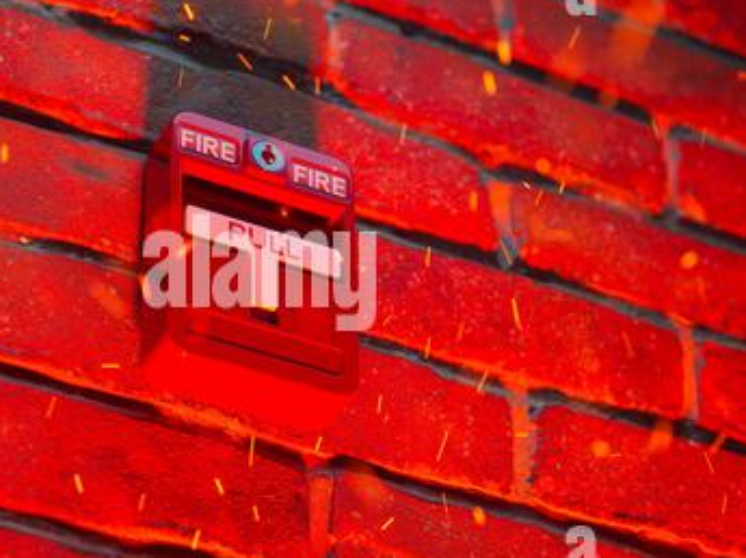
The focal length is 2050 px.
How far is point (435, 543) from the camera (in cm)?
82.4
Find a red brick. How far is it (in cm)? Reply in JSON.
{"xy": [236, 100], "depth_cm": 86.3}
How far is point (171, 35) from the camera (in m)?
0.86
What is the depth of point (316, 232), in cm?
80.6
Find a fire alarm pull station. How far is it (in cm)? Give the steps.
Location: (260, 230)
Opposite edges: (193, 113), (308, 383)
Size in the image = sqrt((308 - 193)^2 + (383 - 113)^2) = 293 px
Actual size: about 11.2 cm
Depth = focal length * actual size / size in the image = 2050 * 11.2 / 293 = 78.4 cm
